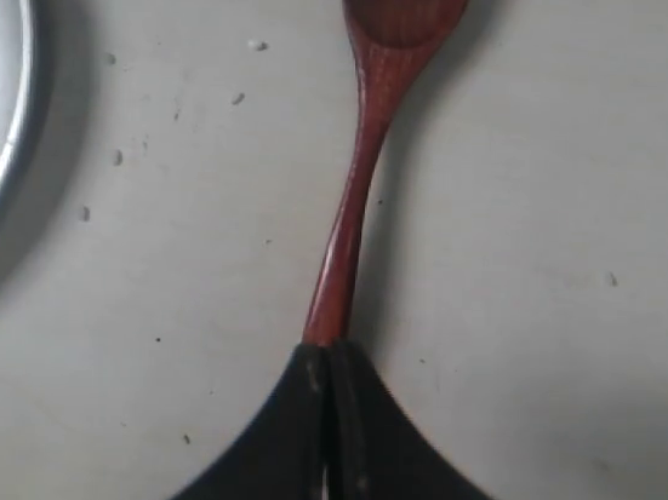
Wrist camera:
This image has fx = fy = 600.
How far forward of the tool tip is the spoon at (404,6), along the tool axis?
A. 4.4 cm
B. 9.1 cm
C. 2.1 cm
=> B.
Estimate the left/right move needed to align the gripper with the spoon at (404,6).
A. 2.3 cm left
B. 2.3 cm right
=> B.
up or down, end-effector frame, gripper line to the spoon at (404,6), how far
A. 7.1 cm down
B. 7.1 cm up
=> B.
